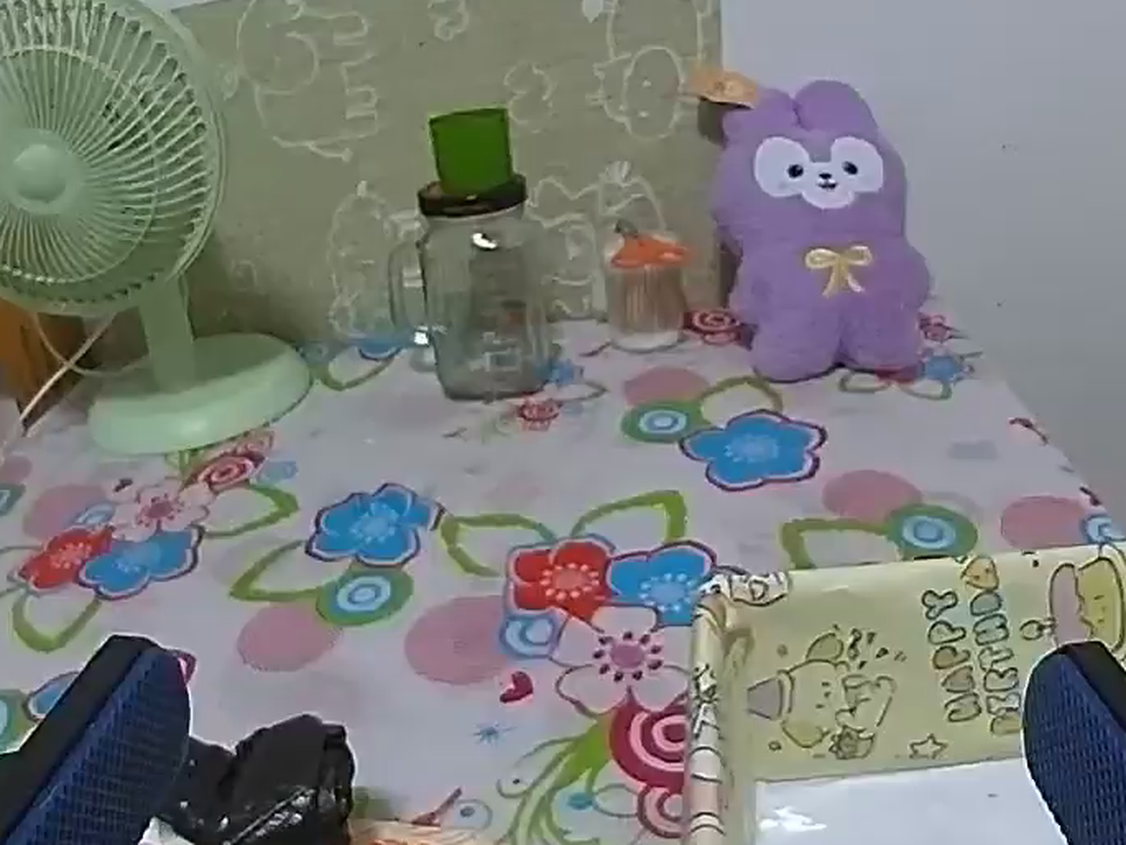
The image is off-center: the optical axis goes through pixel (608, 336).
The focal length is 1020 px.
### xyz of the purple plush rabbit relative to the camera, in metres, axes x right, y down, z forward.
(0.137, -0.112, 0.663)

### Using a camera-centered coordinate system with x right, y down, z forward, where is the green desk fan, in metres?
(-0.309, -0.118, 0.520)

